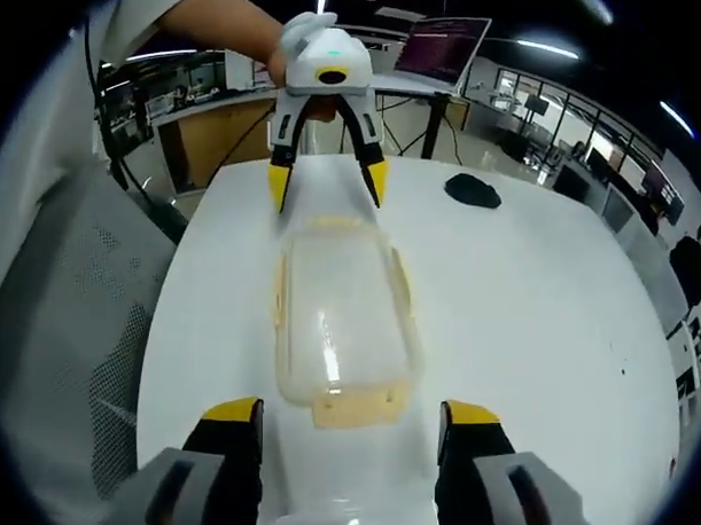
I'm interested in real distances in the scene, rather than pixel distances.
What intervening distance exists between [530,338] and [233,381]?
284mm

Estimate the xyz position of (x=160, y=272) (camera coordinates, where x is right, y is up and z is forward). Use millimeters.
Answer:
(-217, -6, 213)

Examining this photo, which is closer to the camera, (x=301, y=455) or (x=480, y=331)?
(x=301, y=455)

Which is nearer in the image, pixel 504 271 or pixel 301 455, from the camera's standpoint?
pixel 301 455

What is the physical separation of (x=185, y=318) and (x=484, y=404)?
27.3 centimetres

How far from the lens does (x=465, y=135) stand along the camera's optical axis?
3900mm

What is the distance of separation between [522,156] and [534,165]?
0.322m

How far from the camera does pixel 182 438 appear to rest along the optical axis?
0.110 metres

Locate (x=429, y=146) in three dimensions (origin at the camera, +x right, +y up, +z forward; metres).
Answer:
(0.250, 0.375, 0.678)

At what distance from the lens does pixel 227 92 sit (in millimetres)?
1278

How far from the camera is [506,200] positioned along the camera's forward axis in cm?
39.6

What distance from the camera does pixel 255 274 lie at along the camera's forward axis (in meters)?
0.220

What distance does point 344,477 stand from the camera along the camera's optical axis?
0.112 metres

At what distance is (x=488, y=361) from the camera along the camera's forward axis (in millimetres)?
177

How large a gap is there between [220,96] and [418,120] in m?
3.347

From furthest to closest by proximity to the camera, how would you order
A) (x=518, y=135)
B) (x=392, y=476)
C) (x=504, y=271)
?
(x=518, y=135) > (x=504, y=271) > (x=392, y=476)

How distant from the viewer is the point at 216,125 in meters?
1.258

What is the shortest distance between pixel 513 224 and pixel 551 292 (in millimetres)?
141

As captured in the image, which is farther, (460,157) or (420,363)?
(460,157)

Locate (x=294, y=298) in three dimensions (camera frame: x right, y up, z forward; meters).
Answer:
(-0.049, -0.031, 0.206)

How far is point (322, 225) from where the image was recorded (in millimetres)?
277

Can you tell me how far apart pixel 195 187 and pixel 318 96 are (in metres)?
1.859

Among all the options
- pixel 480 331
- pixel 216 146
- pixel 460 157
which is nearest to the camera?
pixel 480 331
